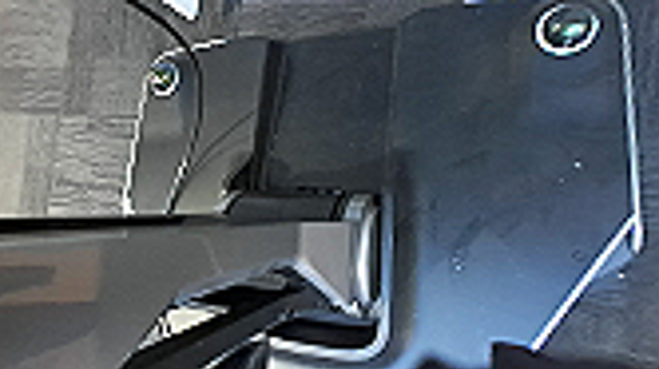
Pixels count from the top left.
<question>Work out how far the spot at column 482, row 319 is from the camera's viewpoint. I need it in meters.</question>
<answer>0.35</answer>
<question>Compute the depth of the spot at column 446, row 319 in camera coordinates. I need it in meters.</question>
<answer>0.36</answer>
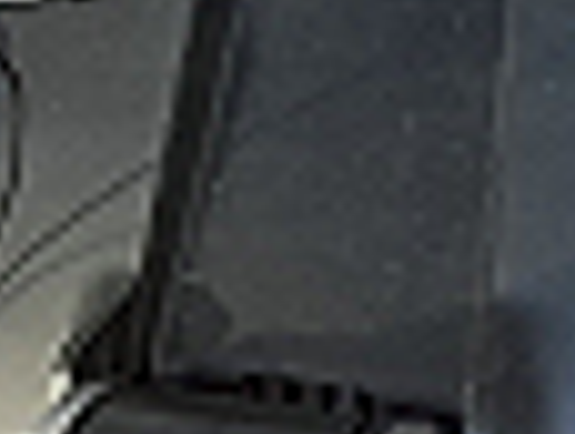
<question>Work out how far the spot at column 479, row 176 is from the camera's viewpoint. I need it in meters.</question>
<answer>0.46</answer>
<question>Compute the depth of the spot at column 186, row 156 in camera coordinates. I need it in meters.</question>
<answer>0.51</answer>
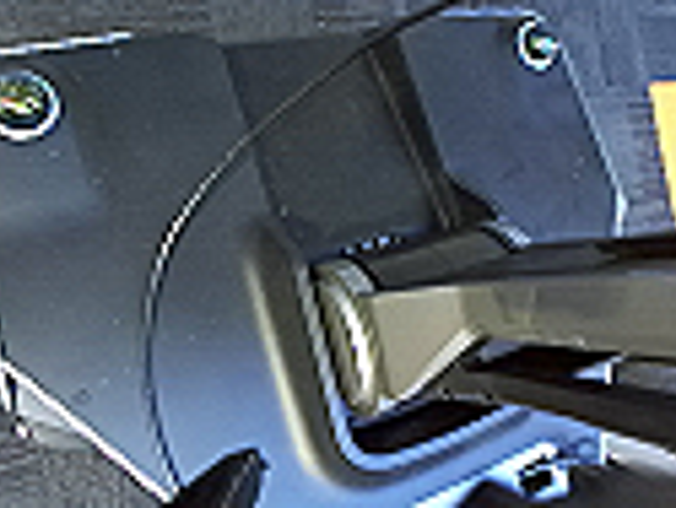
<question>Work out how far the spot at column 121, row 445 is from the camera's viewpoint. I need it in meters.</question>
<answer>0.35</answer>
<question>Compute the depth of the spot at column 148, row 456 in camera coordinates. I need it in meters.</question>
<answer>0.35</answer>
